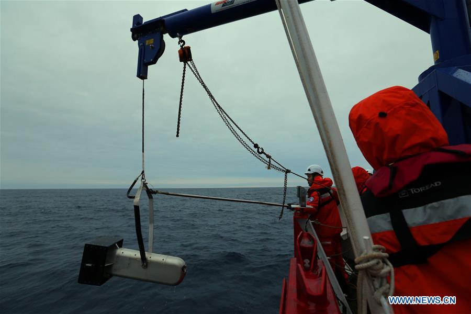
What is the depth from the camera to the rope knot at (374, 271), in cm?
98.7
